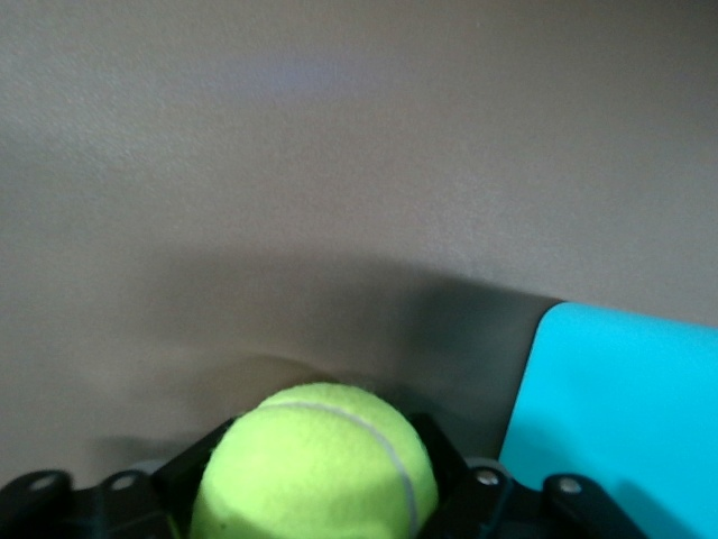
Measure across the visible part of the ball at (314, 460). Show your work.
Actual size: about 5.9 cm
Edge pixels: (209, 460), (430, 460)
Apparent size = 430 - 209 = 221 px
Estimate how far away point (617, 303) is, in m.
0.177
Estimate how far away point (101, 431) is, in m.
0.132
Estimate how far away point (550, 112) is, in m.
0.159
